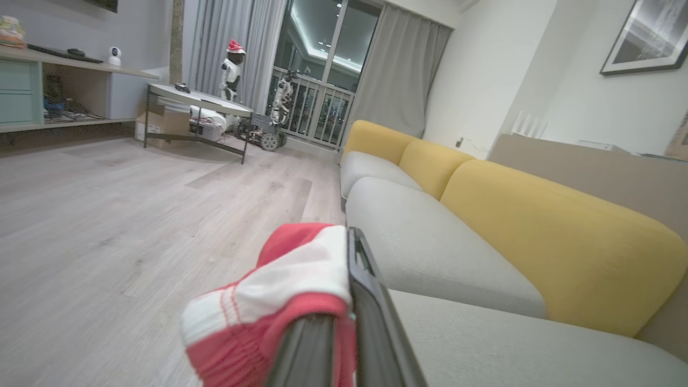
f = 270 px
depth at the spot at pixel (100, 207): 115cm.
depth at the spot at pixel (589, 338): 62cm.
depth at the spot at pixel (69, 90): 174cm.
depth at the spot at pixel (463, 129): 248cm.
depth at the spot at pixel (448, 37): 349cm.
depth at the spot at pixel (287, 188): 215cm.
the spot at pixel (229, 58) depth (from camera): 300cm.
